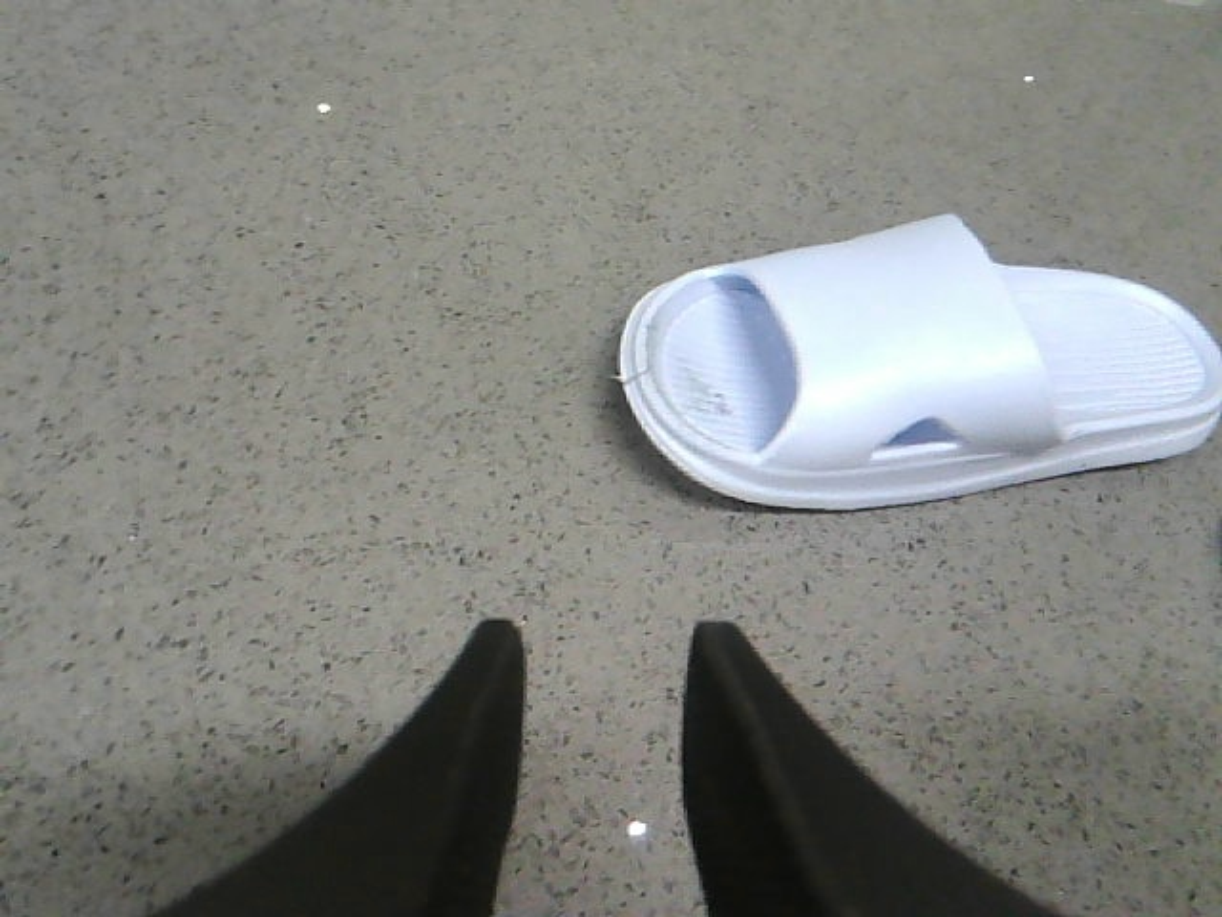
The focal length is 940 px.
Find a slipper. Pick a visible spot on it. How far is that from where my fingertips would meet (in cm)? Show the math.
Where the fingertips would meet: pixel (609, 688), depth ≈ 11.6 cm
Slipper: pixel (888, 367), depth ≈ 28.0 cm
Forward = object depth - fingertip depth = 28.0 - 11.6 = 16.4 cm
Right of the fingertips ≈ 8.3 cm
Down from the fingertips ≈ -4.9 cm
Distance = √(forward² + right² + down²) = √(16.4² + 8.3² + (-4.9)²) = 19.0 cm
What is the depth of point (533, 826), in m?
0.23
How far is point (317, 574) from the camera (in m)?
0.26
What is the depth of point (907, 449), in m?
0.30
